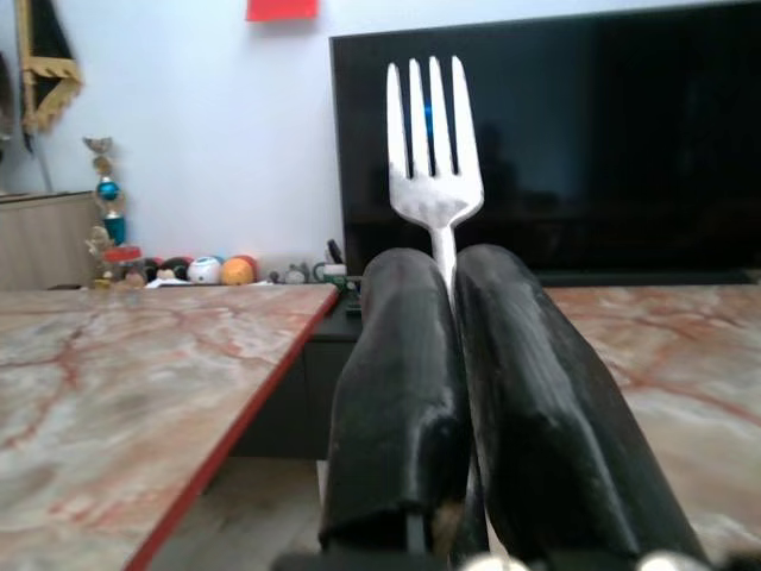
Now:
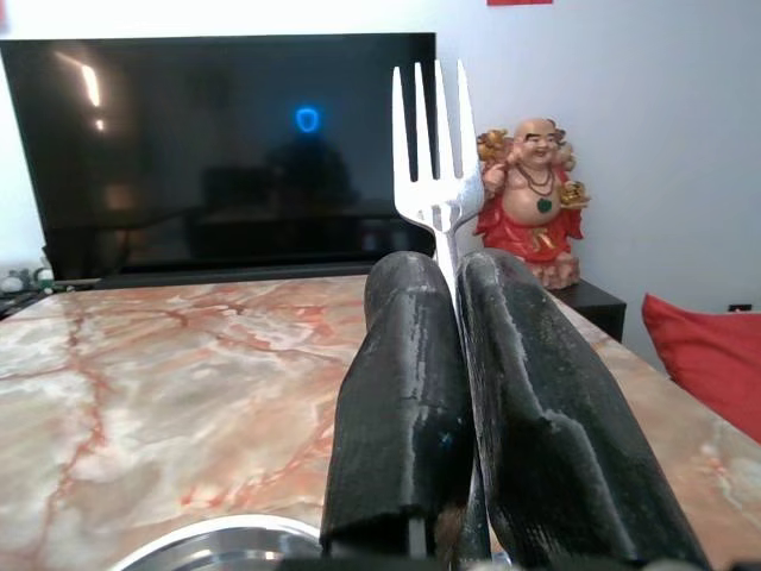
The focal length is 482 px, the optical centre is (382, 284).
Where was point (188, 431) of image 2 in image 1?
[106, 434]
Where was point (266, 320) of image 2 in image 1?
[254, 325]
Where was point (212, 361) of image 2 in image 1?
[177, 363]
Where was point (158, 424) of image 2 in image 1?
[87, 424]
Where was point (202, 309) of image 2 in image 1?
[204, 311]
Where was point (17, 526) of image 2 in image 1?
out of view
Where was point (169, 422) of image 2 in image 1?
[98, 424]
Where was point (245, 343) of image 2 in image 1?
[219, 347]
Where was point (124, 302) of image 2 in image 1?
[143, 299]
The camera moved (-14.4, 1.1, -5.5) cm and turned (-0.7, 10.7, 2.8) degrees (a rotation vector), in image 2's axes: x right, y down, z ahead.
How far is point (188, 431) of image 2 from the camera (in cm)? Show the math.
In image 1: (106, 434)
Lens distortion: small
Corrected for the turn = (106, 434) rotated by (0.7, -10.7, -2.8) degrees = (-19, 465)
Parallax in x = -19 − 188 = -207 px
Pixels from centre = -19 − 382 = -401 px
Depth = (focal length × move right − pixels from centre × move ahead) ÷ parallax = (482 × (-14.4) − (-401) × (-5.5)) ÷ (-207) = (-6940.8 − 2205.5) ÷ (-207) = -9146.3 ÷ (-207) = 44.2 cm
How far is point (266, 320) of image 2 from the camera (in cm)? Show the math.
In image 1: (254, 325)
Lens distortion: small
Corrected for the turn = (254, 325) rotated by (0.7, -10.7, -2.8) degrees = (154, 331)
Parallax in x = 154 − 266 = -112 px
Pixels from centre = 154 − 382 = -228 px
Depth = (focal length × move right − pixels from centre × move ahead) ÷ parallax = (482 × (-14.4) − (-228) × (-5.5)) ÷ (-112) = (-6940.8 − 1254) ÷ (-112) = -8194.8 ÷ (-112) = 73.2 cm
